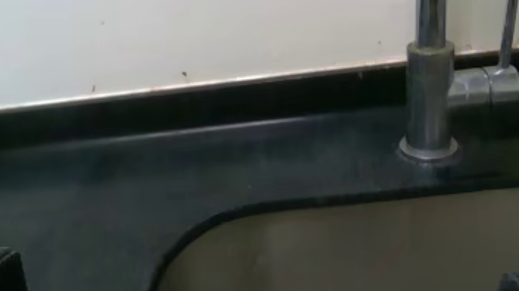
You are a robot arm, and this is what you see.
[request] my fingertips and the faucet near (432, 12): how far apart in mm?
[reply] 328 millimetres
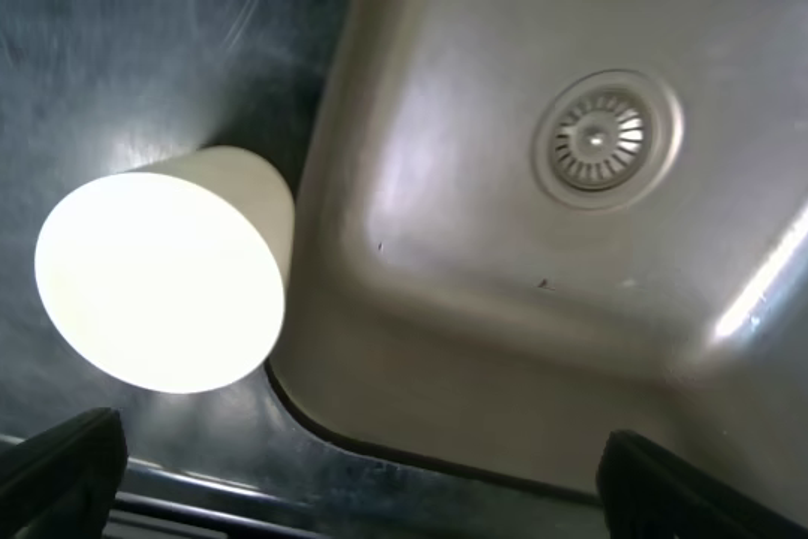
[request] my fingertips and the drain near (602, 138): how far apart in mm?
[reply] 191 millimetres
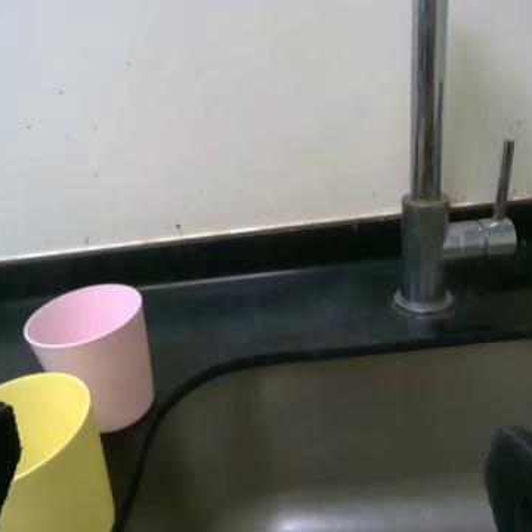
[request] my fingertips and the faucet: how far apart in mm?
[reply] 327 millimetres
